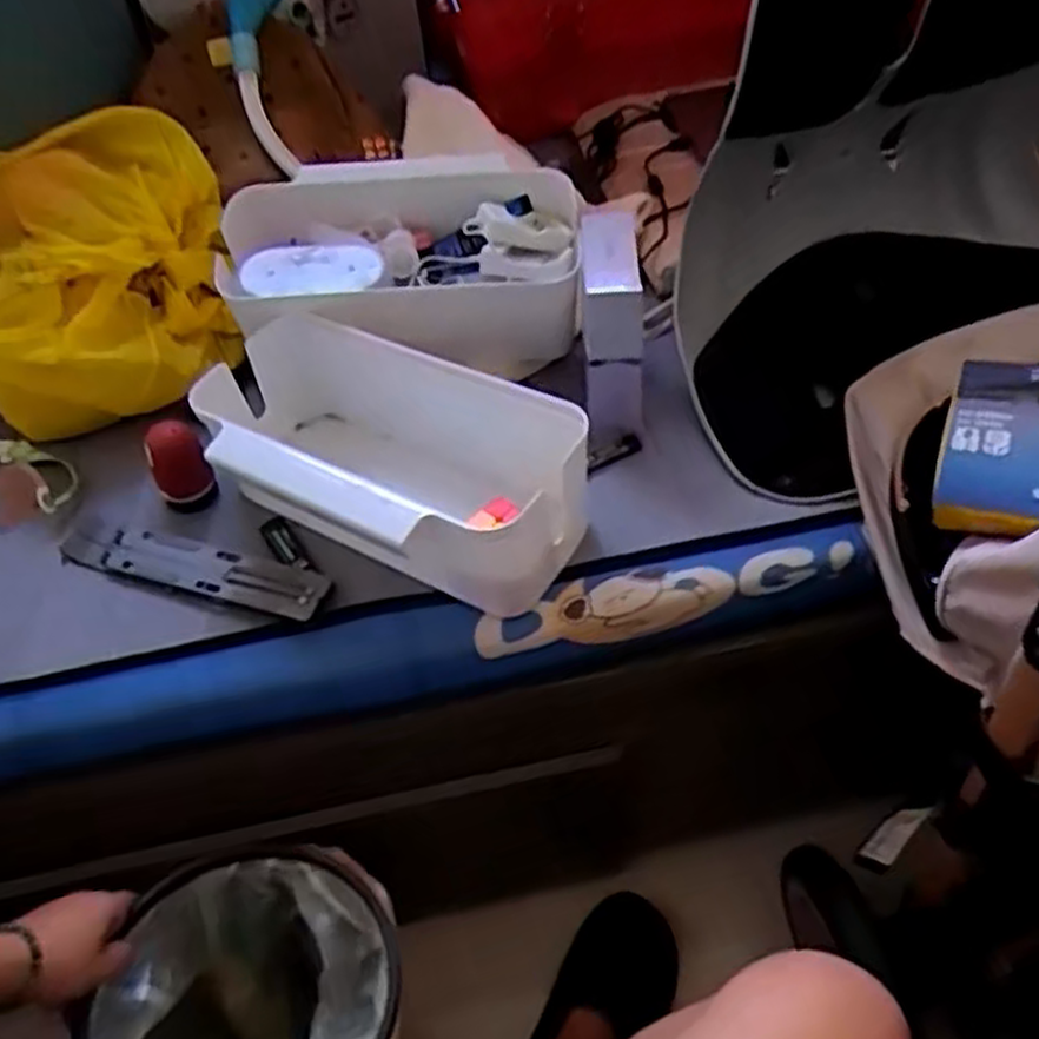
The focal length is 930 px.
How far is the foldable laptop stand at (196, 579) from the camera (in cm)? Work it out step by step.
Endpoints: (65, 537), (322, 601)
Real span ~ 22.7 cm
Span in pixels = sqrt((322 - 65)**2 + (601 - 537)**2) = 265 px
Distance = focal length * real span / span in pixels = 930 * 22.7 / 265 = 79.7 cm
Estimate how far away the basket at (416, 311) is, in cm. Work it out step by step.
Endpoints: (214, 275), (578, 275)
Real span ~ 35.5 cm
Span in pixels = 578 - 214 = 364 px
Distance = focal length * real span / span in pixels = 930 * 35.5 / 364 = 90.7 cm
